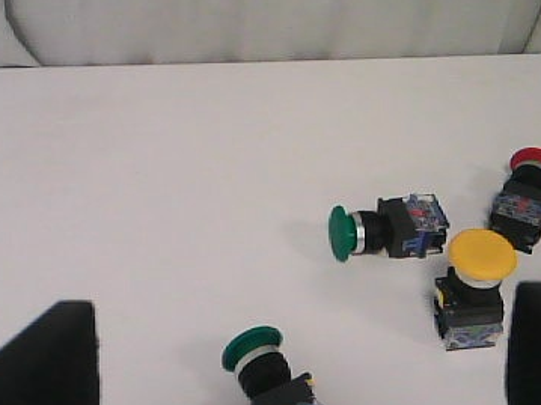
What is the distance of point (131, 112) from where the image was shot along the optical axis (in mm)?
630

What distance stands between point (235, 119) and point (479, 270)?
281mm

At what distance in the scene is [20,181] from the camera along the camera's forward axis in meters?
0.57

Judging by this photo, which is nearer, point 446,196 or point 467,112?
point 446,196

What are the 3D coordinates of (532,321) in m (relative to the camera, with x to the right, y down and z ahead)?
(0.037, 0.017, 0.103)

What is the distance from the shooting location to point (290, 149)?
23.48 inches

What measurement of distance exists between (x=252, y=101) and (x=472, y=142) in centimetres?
19.1

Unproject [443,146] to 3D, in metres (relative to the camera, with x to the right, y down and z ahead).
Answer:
(0.142, -0.046, 0.598)

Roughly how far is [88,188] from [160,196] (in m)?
0.06

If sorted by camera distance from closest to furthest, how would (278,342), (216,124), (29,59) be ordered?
(278,342) < (216,124) < (29,59)

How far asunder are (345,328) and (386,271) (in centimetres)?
5.5

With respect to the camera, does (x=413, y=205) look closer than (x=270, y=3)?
Yes

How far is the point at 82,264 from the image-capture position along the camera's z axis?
1.686 ft

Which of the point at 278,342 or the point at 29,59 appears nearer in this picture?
the point at 278,342

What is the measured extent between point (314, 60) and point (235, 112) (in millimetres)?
105

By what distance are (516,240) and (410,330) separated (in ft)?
0.35

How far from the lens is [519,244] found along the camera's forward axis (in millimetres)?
511

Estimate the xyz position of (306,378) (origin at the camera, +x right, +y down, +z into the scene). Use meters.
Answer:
(0.020, 0.097, 0.416)

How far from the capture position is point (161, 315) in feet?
1.59

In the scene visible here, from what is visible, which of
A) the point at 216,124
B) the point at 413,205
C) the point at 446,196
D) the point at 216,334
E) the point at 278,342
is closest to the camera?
the point at 278,342

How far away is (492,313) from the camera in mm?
435

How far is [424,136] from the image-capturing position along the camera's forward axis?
0.61m

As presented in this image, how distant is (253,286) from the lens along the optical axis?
0.50m
